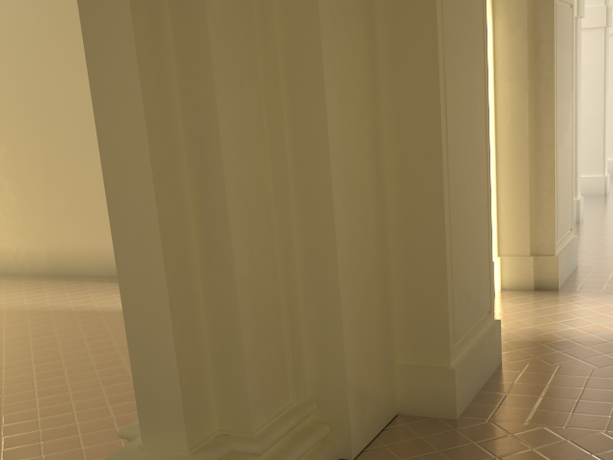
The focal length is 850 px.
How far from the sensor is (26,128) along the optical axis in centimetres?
1396

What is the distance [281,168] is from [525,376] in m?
3.25

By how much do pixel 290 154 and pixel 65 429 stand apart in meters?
3.21

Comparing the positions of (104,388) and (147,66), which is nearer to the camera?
(147,66)

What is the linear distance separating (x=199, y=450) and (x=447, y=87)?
321 cm

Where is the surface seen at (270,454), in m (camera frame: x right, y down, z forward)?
(-0.24, 1.48, 5.47)

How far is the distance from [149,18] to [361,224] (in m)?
2.06

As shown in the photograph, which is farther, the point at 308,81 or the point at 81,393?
the point at 81,393

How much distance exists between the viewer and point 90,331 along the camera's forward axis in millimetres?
10336

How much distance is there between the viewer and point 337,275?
575cm

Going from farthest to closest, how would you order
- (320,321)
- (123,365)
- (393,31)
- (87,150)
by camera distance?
1. (87,150)
2. (123,365)
3. (393,31)
4. (320,321)

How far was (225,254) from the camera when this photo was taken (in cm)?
521

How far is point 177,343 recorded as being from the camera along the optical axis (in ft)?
16.7

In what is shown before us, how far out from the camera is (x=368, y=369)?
6.21 meters

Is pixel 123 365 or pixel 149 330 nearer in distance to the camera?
pixel 149 330

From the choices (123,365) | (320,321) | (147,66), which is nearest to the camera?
(147,66)

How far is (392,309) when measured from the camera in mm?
6659

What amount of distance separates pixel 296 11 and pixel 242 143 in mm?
947

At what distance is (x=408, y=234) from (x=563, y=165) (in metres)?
5.08

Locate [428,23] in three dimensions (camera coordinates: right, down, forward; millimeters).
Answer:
(874, -1459, 6212)

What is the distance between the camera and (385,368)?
6.53 metres

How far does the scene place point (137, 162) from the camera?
16.2 feet

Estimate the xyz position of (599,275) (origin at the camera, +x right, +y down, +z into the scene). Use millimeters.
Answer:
(3913, 603, 11080)
